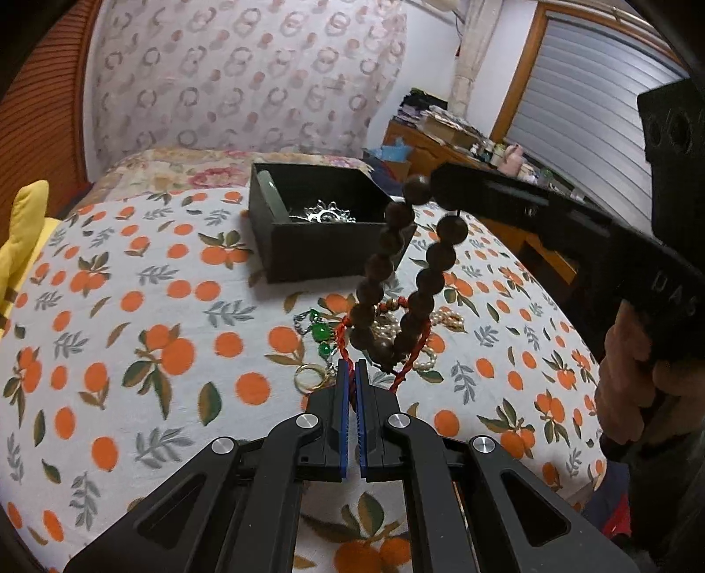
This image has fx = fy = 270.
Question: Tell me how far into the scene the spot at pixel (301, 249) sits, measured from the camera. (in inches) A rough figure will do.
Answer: 8 in.

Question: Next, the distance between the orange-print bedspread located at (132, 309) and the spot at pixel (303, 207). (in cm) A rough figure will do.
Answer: 21 cm.

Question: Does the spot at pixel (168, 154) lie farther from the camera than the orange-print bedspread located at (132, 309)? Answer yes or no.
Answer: Yes.

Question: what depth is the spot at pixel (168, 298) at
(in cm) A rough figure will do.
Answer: 17 cm.

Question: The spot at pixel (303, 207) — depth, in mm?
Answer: 294 mm.

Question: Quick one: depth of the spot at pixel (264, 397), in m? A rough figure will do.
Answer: 0.15 m.

